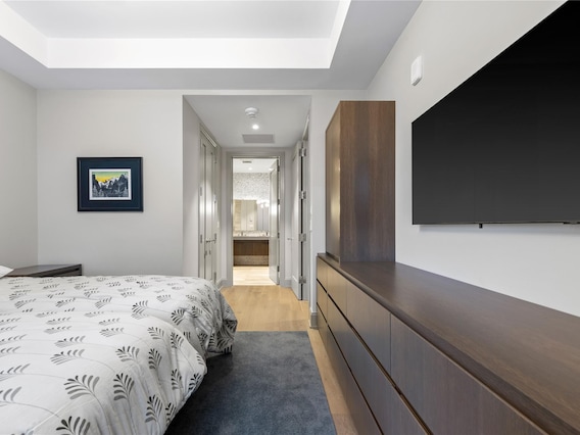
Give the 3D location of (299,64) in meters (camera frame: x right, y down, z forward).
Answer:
(0.09, -1.39, 2.88)

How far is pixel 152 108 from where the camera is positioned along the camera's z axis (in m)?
3.37

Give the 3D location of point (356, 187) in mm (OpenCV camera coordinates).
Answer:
(525, -235, 2470)

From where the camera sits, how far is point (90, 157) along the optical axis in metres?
3.37

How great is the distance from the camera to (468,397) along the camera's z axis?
658 millimetres

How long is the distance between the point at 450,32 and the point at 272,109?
2.40m

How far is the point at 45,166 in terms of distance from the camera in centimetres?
338

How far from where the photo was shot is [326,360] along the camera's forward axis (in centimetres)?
256

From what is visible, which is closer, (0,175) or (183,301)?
(183,301)

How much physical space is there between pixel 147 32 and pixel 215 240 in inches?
122

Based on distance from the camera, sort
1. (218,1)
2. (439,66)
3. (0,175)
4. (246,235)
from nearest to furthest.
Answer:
(439,66)
(218,1)
(0,175)
(246,235)

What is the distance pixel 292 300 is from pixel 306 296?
0.71 ft

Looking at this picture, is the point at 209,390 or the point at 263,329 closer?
the point at 209,390

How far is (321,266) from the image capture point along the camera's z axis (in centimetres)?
292

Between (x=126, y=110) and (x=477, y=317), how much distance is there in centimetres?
364

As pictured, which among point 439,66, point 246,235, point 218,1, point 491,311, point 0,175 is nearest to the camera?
point 491,311

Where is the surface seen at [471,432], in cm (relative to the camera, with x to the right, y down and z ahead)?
(38, 45, 65)

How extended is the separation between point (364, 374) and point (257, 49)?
9.07 feet

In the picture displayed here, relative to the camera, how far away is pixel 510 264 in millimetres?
1208

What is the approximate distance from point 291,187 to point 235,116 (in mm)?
1807

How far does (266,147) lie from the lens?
5.57 m

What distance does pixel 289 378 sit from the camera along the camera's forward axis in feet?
7.39
